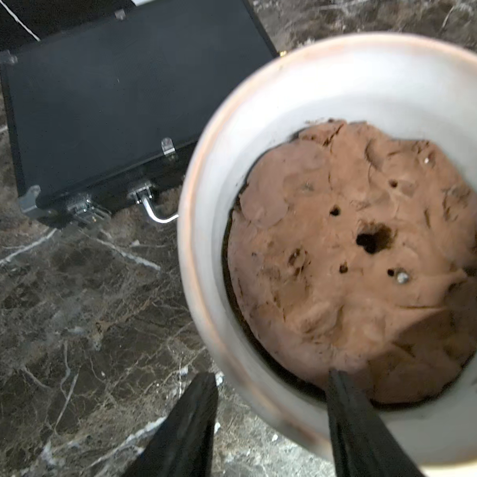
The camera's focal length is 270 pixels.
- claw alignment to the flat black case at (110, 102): left 170 mm / up 74 mm
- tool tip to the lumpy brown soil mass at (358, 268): 96 mm
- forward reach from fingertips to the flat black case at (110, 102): 249 mm
